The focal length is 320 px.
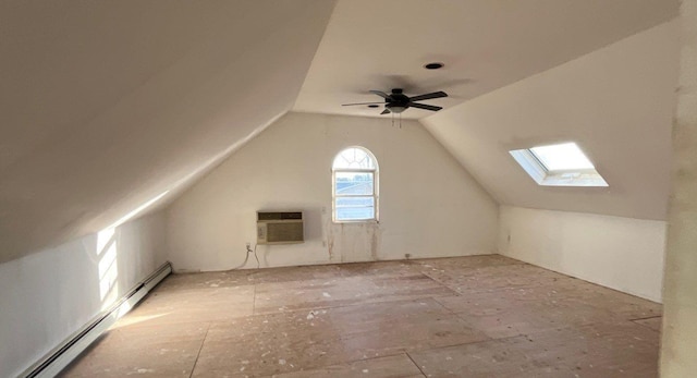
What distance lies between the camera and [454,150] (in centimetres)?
543

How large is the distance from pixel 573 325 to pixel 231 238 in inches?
168

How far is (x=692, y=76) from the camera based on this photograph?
62 centimetres

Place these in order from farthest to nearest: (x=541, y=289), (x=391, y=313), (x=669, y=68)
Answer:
(x=541, y=289)
(x=391, y=313)
(x=669, y=68)

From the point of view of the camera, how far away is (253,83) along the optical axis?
2.07 meters

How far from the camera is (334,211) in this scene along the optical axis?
5.23 meters

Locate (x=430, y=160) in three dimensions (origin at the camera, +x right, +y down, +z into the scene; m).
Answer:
(1.41, -0.49, 5.54)

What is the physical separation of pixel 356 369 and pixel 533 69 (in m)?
2.90

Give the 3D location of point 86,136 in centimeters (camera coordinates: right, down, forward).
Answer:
(-93, -19, 115)

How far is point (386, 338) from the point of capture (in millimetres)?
2725

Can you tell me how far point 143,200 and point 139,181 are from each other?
0.86 m

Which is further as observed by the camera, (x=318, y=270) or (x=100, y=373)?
(x=318, y=270)

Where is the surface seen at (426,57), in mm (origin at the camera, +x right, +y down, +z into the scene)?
(649, -1099, 2695)

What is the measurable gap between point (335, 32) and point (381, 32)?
0.32 metres

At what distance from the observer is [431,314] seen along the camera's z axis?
3221 mm

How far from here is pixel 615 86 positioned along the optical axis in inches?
103

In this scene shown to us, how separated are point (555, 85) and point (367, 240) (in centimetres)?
335

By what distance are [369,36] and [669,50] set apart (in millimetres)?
1989

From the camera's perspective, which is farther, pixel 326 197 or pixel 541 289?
pixel 326 197

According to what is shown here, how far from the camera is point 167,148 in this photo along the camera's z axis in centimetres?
198

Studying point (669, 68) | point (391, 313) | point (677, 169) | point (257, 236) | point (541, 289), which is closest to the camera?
point (677, 169)

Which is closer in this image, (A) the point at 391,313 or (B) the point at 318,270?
(A) the point at 391,313

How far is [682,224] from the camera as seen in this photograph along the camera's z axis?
63cm
